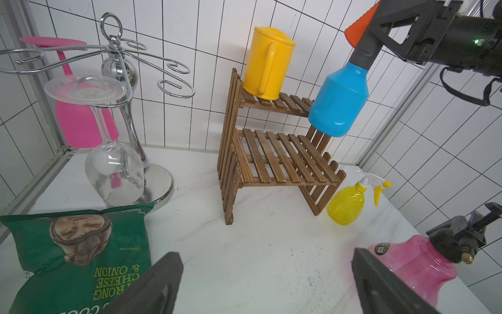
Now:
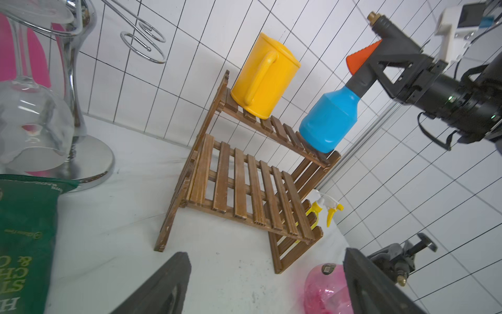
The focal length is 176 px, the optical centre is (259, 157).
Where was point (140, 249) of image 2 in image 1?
[207, 249]
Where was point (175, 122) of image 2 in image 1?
[211, 133]
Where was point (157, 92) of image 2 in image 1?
[192, 112]
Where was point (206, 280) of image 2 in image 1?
[265, 269]
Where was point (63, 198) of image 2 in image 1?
[147, 218]
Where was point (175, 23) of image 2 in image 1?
[193, 47]
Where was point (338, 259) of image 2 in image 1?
[394, 237]
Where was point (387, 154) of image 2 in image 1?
[442, 111]
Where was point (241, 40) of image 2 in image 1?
hidden
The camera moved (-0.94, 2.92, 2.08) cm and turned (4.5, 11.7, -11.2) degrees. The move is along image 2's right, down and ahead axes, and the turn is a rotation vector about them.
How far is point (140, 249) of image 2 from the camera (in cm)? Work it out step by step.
In image 1: (207, 249)
Lens distortion: small, but non-square pixels can throw off triangulation
Depth by eye ≈ 31.6 cm
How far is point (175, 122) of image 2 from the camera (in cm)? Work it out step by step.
In image 1: (211, 133)
Lens distortion: small
With the camera's turn undone = (211, 133) rotated by (-4.5, -11.7, 11.2) degrees = (175, 132)
Shift in y = 132 - 122 = 10 px
Pixels from centre = 132 - 157 = -25 px
Depth = (focal length · move down - pixels from centre · move ahead) / shift = (176 · 2.92 - (-25) · 2.08) / 10 = (513.92 - (-52)) / 10 = 565.92 / 10 = 56.6 cm
